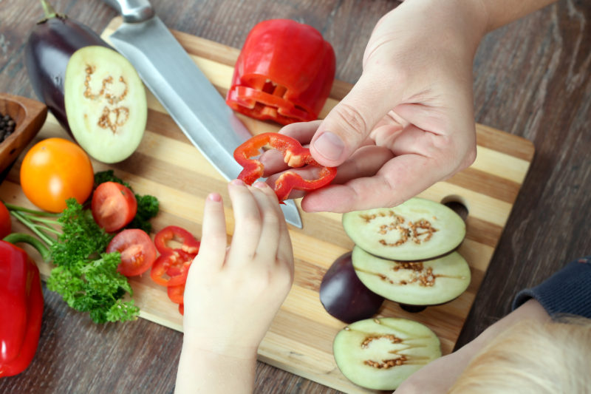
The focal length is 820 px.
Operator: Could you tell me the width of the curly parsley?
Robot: 6.7 cm
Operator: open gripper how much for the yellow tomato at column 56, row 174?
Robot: 6.2 cm
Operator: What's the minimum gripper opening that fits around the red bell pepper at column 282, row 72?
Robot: 9.6 cm
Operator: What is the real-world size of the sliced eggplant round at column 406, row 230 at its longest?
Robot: 10.2 cm
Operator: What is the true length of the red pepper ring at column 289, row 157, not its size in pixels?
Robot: 7.7 cm
